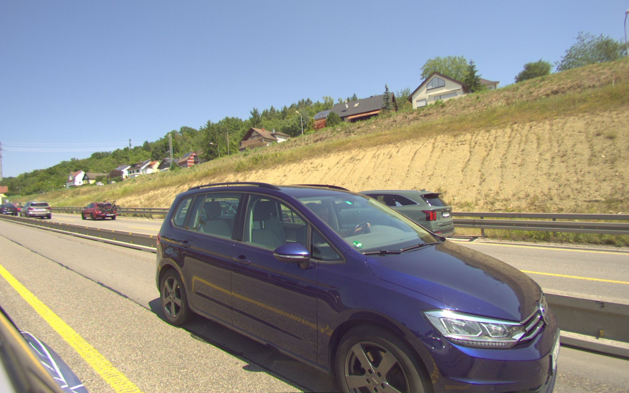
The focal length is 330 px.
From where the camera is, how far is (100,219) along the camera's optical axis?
26474 millimetres

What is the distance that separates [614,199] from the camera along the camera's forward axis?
40.4 feet

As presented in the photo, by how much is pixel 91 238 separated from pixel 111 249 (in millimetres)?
3342

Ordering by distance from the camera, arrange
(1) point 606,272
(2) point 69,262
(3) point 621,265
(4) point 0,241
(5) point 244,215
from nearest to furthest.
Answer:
(5) point 244,215 → (1) point 606,272 → (3) point 621,265 → (2) point 69,262 → (4) point 0,241

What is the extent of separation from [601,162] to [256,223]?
16.9m

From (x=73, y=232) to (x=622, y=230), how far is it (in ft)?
65.4

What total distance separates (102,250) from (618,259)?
1349cm

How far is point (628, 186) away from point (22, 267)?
1970cm

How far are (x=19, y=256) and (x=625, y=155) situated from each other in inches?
884

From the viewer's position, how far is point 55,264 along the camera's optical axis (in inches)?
309

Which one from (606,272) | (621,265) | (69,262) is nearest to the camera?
(606,272)

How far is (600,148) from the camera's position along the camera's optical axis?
49.3 feet

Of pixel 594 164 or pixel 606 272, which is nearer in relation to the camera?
pixel 606 272

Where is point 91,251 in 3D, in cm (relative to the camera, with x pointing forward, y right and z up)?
(1001, -668, -166)

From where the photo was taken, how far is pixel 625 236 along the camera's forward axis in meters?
8.88

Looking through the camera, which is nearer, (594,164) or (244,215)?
(244,215)

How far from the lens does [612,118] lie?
16557 mm

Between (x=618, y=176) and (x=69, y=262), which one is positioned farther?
(x=618, y=176)

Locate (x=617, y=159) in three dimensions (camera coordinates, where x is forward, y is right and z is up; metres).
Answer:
(14.08, 13.26, 1.48)

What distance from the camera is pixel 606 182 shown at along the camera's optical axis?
1331 cm

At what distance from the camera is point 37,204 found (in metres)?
29.4

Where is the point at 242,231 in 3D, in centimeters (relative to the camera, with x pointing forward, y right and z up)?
(538, -111, -57)

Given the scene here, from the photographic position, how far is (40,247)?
11195mm
